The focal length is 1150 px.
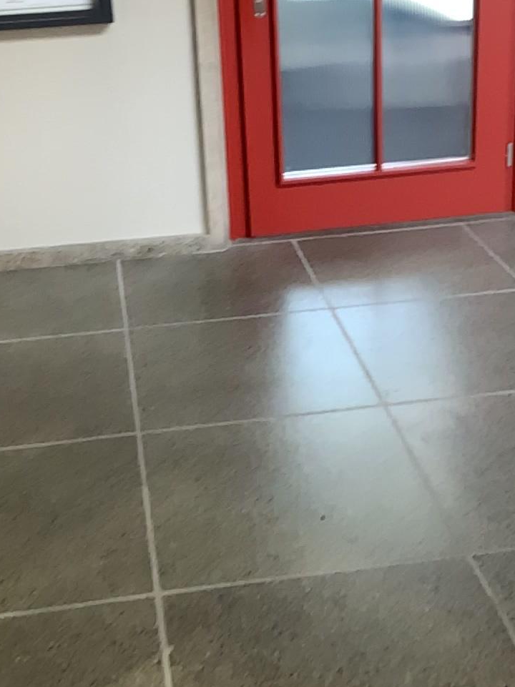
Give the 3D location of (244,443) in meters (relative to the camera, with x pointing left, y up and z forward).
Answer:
(0.03, -0.26, 3.01)

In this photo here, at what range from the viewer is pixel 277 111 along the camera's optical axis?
4.24 meters

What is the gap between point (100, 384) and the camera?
3.36 meters

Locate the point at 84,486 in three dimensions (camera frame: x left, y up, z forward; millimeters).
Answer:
(427, -350, 2857)

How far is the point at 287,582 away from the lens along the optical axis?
248cm

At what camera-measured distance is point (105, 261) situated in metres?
4.22

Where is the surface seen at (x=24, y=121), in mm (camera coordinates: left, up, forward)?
(831, 792, 4054)

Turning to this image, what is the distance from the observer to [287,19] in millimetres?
4104

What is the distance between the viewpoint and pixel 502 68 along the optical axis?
4.32 metres

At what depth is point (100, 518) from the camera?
2726 mm

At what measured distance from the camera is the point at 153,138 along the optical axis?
13.6 ft

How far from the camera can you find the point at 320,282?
13.1ft
